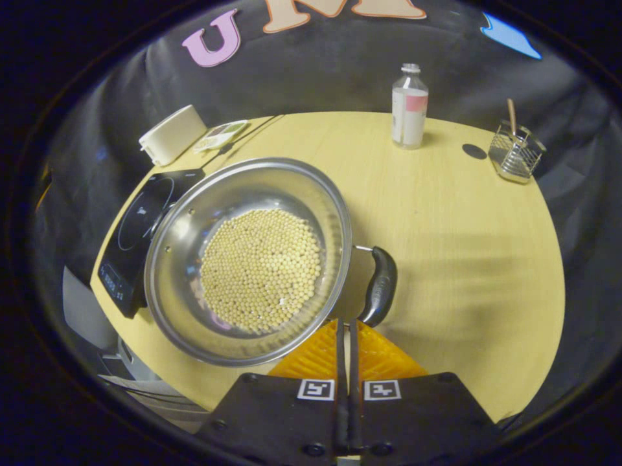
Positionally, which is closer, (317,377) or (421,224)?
(317,377)

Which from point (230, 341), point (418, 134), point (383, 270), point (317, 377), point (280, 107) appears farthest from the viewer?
point (280, 107)

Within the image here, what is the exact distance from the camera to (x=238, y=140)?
0.446m

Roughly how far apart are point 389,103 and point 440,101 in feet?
0.430

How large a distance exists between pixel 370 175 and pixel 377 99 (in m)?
0.298

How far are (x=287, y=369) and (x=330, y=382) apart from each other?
0.089 ft

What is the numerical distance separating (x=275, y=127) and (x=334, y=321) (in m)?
0.510

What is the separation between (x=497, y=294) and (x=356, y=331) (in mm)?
196

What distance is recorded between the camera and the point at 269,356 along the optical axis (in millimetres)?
132

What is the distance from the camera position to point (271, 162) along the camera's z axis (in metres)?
0.241

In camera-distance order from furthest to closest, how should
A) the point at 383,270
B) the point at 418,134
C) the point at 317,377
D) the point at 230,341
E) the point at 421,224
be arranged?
the point at 418,134
the point at 421,224
the point at 230,341
the point at 383,270
the point at 317,377

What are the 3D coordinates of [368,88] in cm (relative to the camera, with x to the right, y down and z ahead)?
(11.7, -40.2, 37.4)

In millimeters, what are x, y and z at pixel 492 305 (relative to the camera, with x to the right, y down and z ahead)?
(203, 96, 154)

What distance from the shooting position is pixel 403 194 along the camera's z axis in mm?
270

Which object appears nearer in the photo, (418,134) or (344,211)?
(344,211)

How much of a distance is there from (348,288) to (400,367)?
13.9 centimetres

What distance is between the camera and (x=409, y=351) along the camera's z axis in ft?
0.517

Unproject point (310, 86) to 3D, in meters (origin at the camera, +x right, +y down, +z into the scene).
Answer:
(-0.023, -0.429, 0.411)

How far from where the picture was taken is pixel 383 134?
1.212 ft

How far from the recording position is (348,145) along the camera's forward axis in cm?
35.8

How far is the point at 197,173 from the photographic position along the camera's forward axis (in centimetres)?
31.0

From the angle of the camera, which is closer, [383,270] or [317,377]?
[317,377]

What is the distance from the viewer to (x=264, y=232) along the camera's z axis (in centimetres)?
25.9
